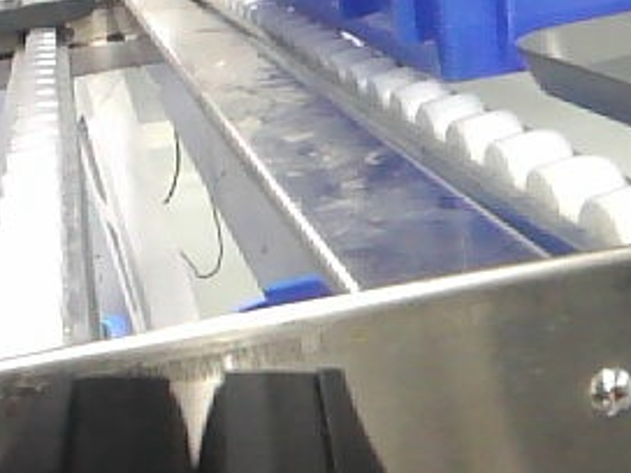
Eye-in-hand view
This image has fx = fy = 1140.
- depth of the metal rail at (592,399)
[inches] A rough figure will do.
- 9 inches
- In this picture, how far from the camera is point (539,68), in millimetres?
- 419 millimetres
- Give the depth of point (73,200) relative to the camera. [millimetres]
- 384 millimetres
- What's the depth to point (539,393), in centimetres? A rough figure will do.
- 21 centimetres
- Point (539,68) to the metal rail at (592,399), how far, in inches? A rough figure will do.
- 9 inches
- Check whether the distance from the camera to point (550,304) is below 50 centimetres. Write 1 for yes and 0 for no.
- 1
